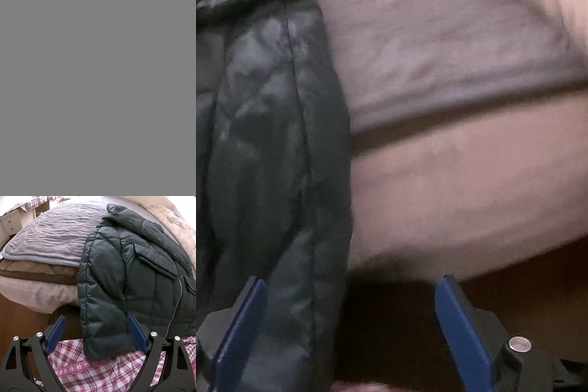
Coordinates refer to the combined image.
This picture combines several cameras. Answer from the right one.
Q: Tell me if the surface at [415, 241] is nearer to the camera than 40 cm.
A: Yes
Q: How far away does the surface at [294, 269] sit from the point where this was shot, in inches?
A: About 6 in
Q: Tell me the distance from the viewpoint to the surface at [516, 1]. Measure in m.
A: About 0.23 m
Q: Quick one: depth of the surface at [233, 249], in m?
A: About 0.16 m
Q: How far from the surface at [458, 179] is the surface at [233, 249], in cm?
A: About 14 cm
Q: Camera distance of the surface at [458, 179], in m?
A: About 0.19 m
